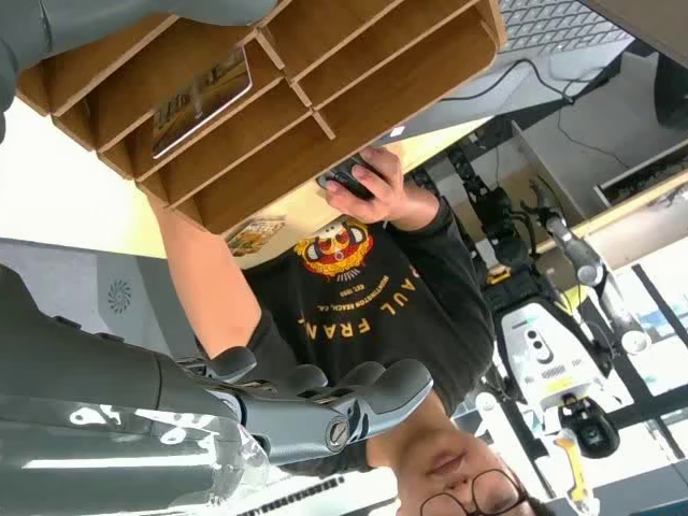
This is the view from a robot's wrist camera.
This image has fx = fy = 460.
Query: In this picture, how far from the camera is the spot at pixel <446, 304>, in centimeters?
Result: 75.1 cm
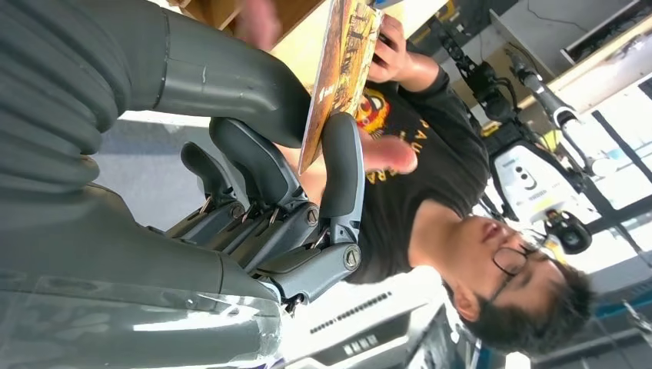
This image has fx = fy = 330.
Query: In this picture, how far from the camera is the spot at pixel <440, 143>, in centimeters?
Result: 70.2 cm
